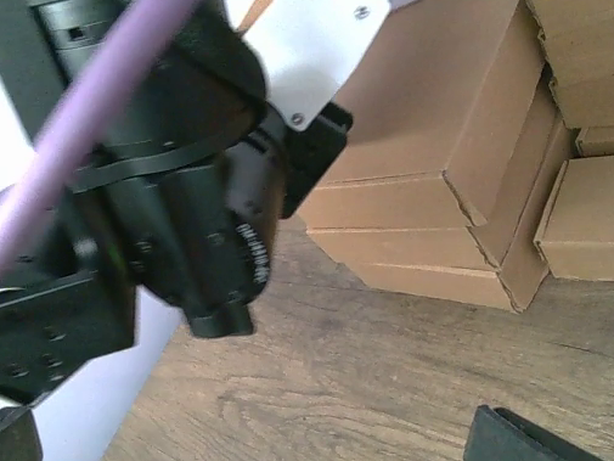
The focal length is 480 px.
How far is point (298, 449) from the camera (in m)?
0.519
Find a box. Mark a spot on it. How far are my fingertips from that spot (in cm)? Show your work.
Where the fingertips would meet: pixel (253, 435), depth ~ 9.5 cm
Box: pixel (586, 234), depth ~ 37.8 cm
Ahead = object depth - fingertip depth = 37.8 - 9.5 = 28.3 cm
Right of the fingertips ~ 27.3 cm
Down from the fingertips ~ -5.8 cm
Straight-line distance = sqrt(ahead**2 + right**2 + down**2) = sqrt(28.3**2 + 27.3**2 + (-5.8)**2) = 39.7 cm
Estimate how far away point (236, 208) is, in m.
0.165
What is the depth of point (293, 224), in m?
0.772
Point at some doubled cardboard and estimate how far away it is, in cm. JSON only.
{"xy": [597, 102], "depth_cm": 40.9}
